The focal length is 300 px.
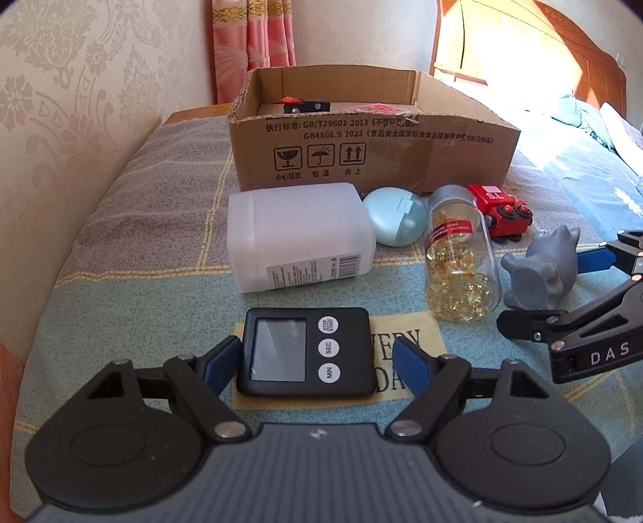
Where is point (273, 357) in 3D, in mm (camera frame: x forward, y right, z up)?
(140, -21, -42)

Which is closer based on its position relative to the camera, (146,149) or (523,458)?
(523,458)

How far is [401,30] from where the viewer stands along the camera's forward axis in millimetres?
1064

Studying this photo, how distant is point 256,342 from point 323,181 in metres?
0.137

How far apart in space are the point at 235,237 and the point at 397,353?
101 millimetres

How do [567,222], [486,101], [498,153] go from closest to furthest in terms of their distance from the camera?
[498,153]
[567,222]
[486,101]

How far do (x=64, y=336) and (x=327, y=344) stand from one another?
0.604 ft

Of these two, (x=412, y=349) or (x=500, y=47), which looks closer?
(x=412, y=349)

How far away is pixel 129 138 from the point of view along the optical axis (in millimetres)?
324

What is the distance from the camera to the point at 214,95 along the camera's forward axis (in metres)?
0.779

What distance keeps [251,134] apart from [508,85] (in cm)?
150.3

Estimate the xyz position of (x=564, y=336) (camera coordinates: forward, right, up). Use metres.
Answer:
(0.102, 0.116, -0.032)

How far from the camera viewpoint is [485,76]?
102.9 centimetres

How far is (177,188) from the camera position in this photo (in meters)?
0.251

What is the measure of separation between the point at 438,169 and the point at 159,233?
238 millimetres

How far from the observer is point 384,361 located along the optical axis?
154 millimetres

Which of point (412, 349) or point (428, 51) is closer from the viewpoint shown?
point (412, 349)

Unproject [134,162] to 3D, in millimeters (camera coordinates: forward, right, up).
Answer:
(305, -227, 133)

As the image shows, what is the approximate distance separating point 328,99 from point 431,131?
252 millimetres

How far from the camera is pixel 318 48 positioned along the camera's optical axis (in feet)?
3.675

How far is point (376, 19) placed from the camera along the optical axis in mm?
1022

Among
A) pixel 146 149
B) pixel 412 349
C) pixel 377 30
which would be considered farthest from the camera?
pixel 377 30

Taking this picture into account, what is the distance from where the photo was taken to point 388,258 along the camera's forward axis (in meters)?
0.205
